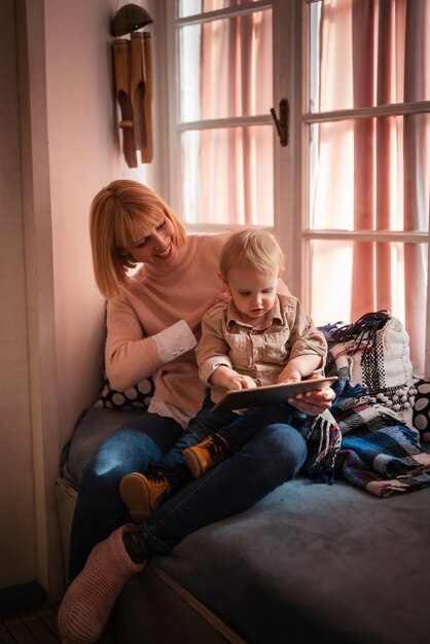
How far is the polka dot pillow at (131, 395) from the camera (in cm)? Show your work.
Endpoints: (99, 393), (153, 393)
True span ≈ 19.1 cm
Span in the image = 153 − 99 = 54 px
Focal length ≈ 720 px
Depth = focal length × true span / span in the image = 720 × 19.1 / 54 = 254.7 cm
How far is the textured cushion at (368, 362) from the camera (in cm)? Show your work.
Endpoints: (322, 327), (412, 428)
True span ≈ 40.2 cm
Span in the image = √((412 − 322)² + (428 − 327)²) = 135 px
Depth = focal length × true span / span in the image = 720 × 40.2 / 135 = 214.4 cm
